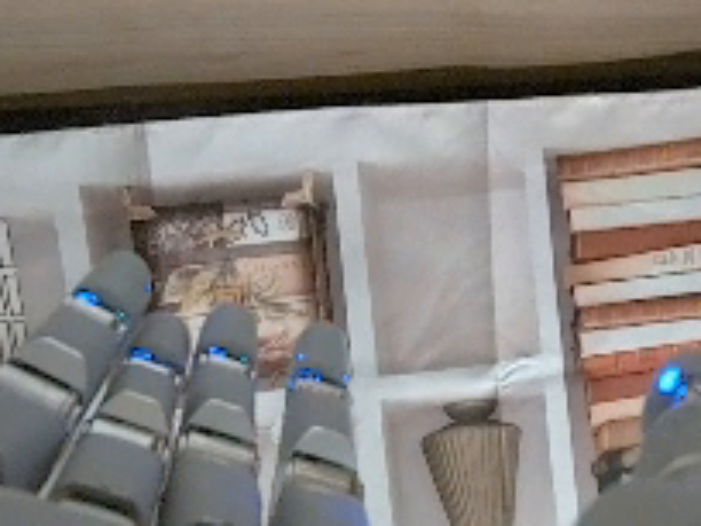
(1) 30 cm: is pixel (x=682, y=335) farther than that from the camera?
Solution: yes
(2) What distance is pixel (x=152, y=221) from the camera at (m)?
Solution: 0.515 m
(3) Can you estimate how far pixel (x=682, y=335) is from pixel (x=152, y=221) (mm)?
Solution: 413 mm
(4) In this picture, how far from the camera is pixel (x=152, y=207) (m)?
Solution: 0.516 m
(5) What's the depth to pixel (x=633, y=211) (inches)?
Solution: 23.6 in
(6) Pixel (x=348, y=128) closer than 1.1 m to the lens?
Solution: yes
